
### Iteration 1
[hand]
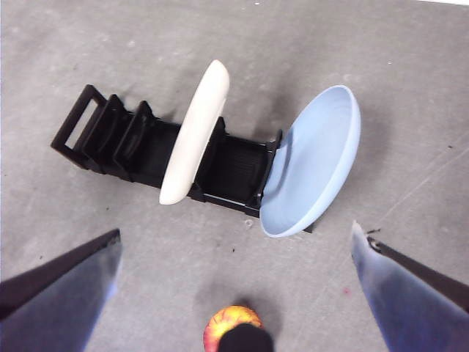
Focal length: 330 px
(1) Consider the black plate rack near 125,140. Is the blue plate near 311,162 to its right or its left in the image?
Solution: Right

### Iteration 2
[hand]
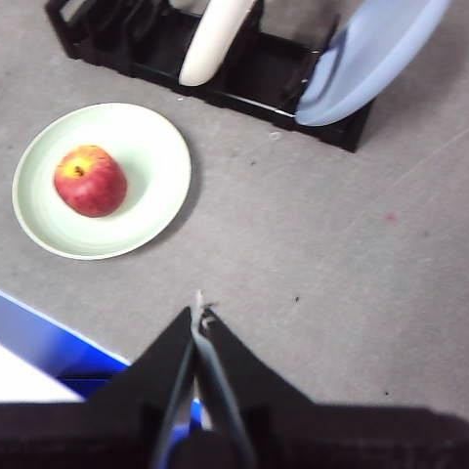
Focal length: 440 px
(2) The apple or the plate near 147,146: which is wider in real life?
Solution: The plate
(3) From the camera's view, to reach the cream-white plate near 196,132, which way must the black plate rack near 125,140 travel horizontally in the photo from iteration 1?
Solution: Right
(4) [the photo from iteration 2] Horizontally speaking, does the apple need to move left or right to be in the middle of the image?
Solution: Right
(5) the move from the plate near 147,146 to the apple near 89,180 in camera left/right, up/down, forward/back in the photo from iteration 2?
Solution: Left 4.9cm, then down 4.9cm, then back 8.2cm
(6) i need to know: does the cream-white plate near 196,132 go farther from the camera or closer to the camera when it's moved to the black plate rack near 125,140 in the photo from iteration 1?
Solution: Farther
